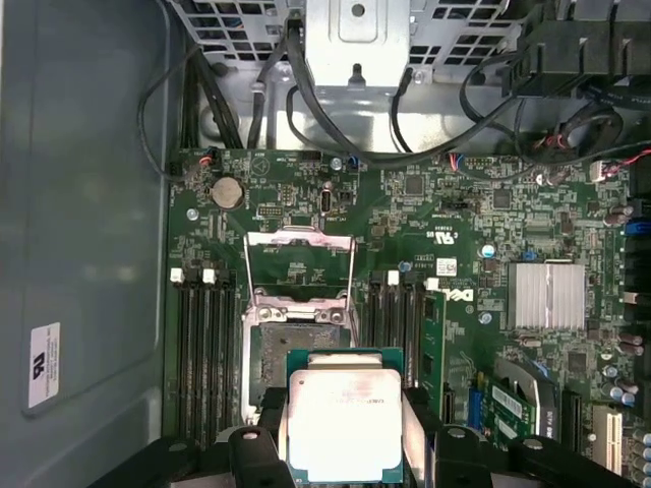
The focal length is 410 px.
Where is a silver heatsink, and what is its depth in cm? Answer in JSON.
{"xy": [549, 294], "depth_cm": 25.2}
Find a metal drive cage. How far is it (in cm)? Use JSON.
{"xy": [356, 42], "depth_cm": 18.6}
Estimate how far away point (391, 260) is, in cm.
26.6
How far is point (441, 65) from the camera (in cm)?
27.4
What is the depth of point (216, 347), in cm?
26.3
